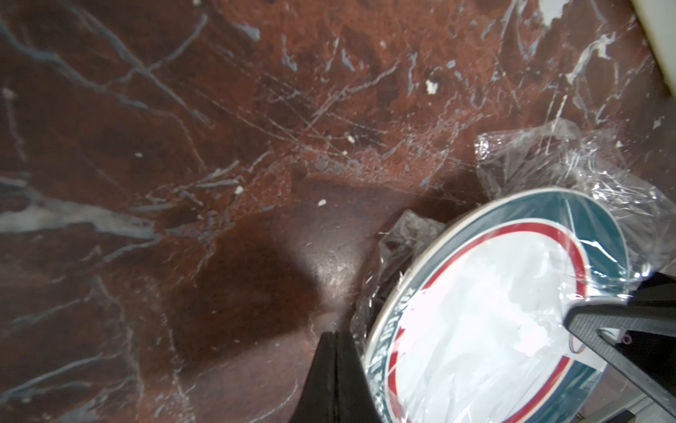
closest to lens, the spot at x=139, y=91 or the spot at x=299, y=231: the spot at x=139, y=91
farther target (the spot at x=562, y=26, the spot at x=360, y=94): the spot at x=562, y=26
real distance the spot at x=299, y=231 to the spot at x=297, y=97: 5 cm
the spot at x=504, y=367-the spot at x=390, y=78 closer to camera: the spot at x=390, y=78
